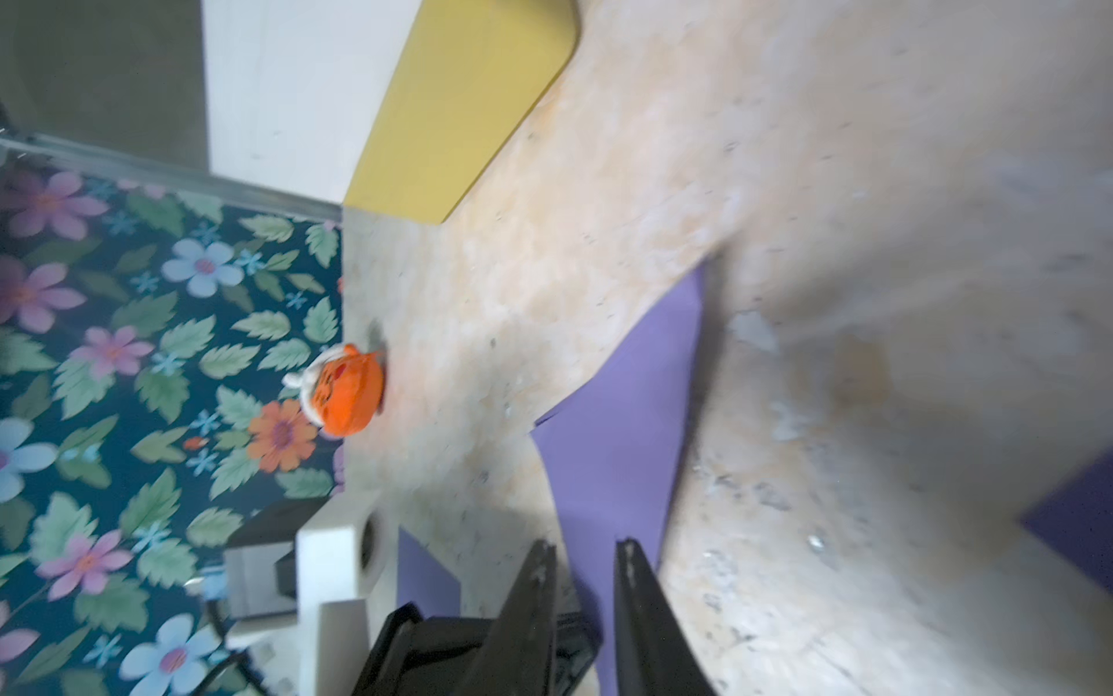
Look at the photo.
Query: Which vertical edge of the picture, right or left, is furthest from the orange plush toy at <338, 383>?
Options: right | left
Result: right
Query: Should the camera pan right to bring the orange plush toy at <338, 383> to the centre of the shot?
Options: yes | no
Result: no
